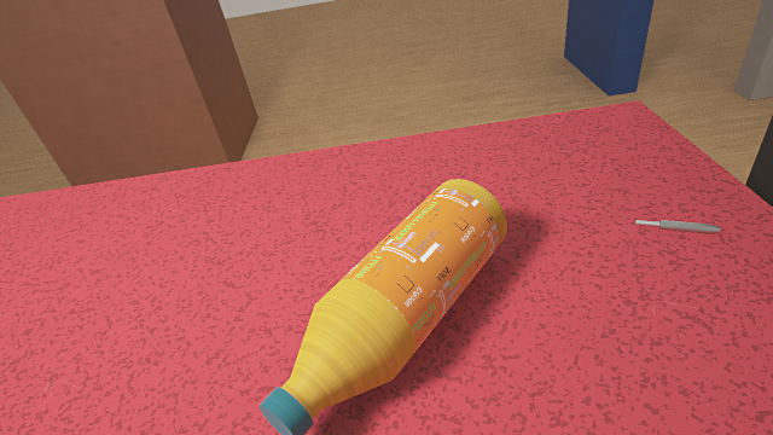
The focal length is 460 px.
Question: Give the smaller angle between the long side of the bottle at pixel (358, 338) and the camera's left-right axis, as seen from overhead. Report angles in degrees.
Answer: 53°

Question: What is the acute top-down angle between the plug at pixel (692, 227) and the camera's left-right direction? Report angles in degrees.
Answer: 20°

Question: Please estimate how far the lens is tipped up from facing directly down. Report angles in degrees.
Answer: 53°

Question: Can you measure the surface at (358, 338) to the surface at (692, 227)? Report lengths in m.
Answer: 0.290 meters

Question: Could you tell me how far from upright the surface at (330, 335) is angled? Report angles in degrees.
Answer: 63°

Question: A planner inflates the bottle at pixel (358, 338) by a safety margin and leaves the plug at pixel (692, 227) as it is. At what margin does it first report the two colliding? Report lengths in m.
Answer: 0.117 meters

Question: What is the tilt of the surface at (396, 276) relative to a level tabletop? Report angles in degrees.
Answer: 21°

